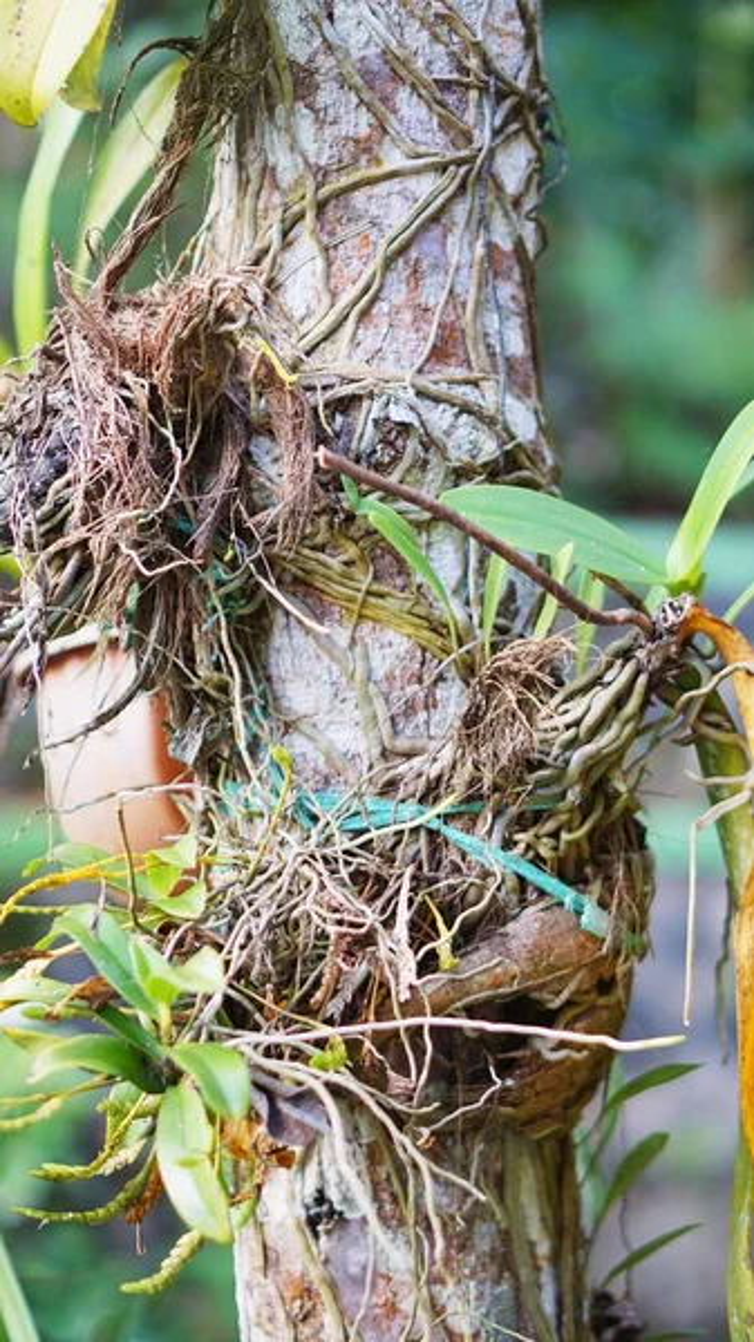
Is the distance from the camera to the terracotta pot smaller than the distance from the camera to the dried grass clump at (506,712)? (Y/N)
N
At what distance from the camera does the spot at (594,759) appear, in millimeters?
912 millimeters
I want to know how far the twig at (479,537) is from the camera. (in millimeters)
841 millimeters
